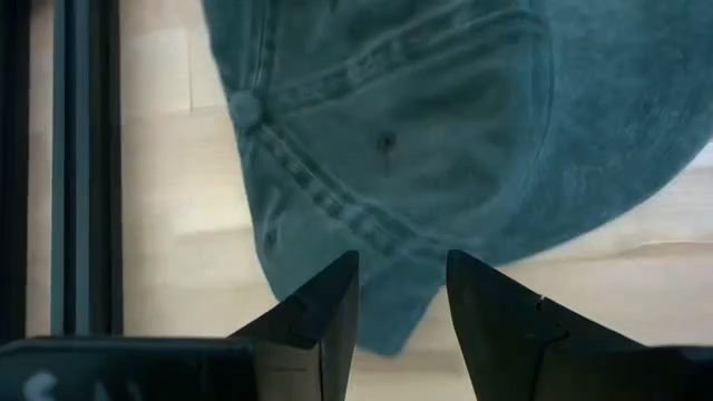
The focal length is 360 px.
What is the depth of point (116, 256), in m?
0.177
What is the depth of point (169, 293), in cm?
17.5
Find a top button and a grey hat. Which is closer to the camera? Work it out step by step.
Top button: at (246, 106), depth ≈ 17.1 cm
Grey hat: at (459, 124), depth ≈ 14.8 cm
Comparison: 14.8 < 17.1
Closer: grey hat
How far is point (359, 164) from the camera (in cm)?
16.5
